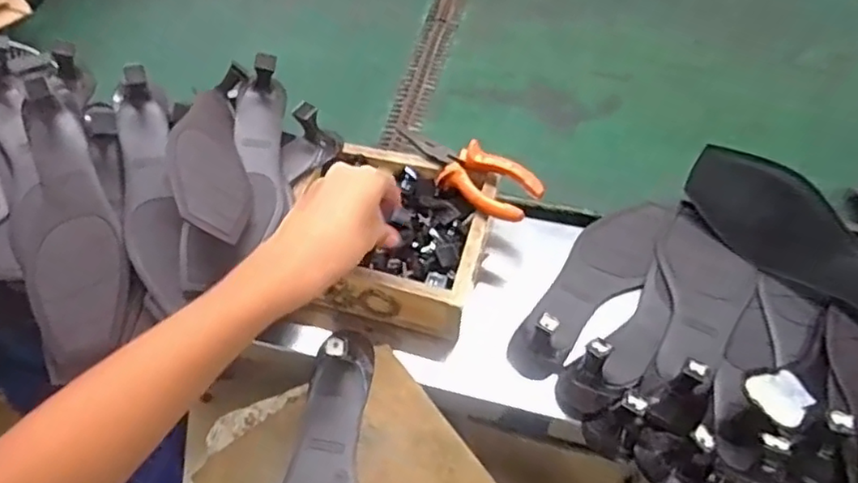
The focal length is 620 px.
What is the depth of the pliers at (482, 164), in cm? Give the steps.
Edge pixels: (407, 129), (534, 198)
Physical size across the line of sight ~ 13.3 cm
Apparent size = sqrt((534 - 407)**2 + (198 - 129)**2) = 145 px
Depth = focal length * physical size / apparent size = 620 * 13.3 / 145 = 56.9 cm
